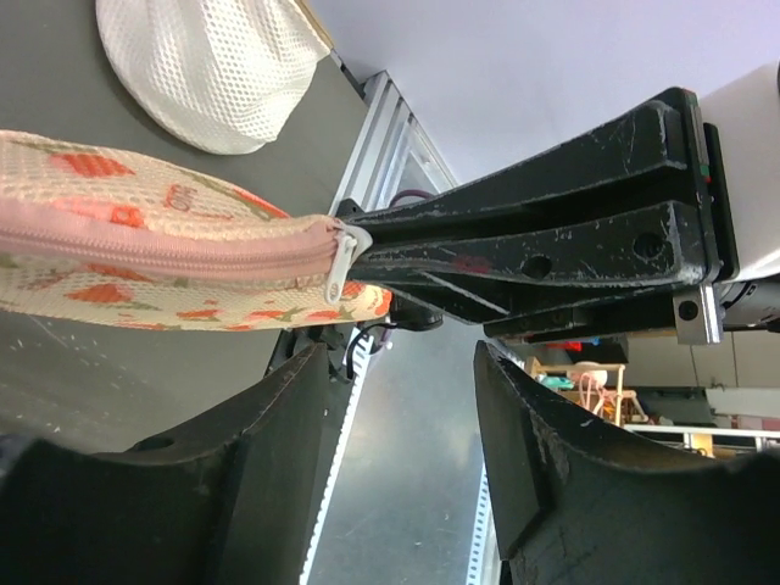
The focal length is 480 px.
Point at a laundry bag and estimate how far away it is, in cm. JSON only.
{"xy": [221, 70], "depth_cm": 33.1}
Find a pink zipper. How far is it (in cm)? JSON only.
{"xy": [33, 228], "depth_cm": 9.9}
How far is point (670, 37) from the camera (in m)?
0.517
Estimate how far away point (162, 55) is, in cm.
32.2
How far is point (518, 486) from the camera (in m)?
0.092
